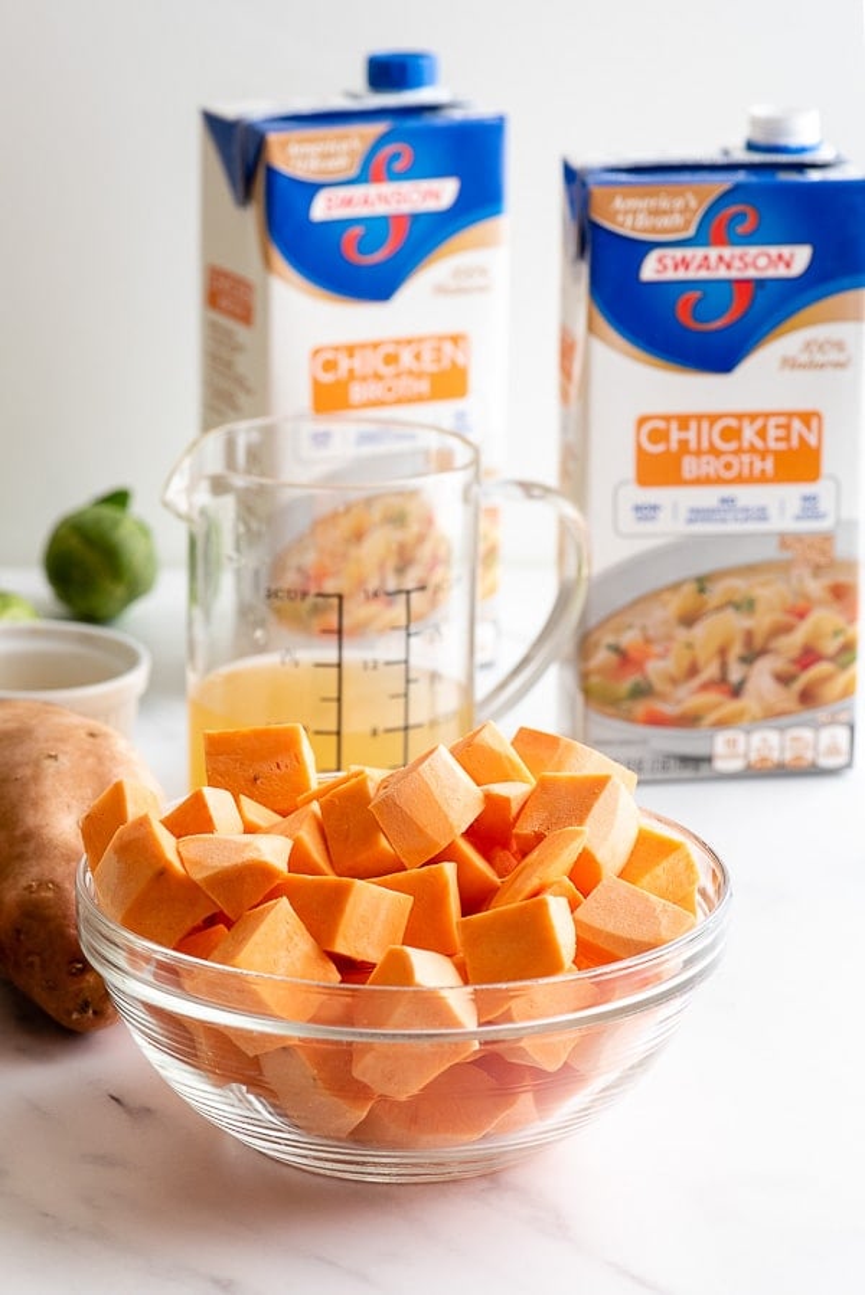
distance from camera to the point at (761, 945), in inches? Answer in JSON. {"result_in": 36.2}
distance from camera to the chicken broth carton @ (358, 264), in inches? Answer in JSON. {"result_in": 42.0}
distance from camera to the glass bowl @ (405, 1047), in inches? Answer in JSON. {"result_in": 29.2}
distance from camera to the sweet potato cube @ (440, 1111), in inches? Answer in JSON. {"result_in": 29.8}
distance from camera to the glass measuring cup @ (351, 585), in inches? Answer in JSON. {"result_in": 38.0}
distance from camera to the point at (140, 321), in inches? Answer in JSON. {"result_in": 49.5}
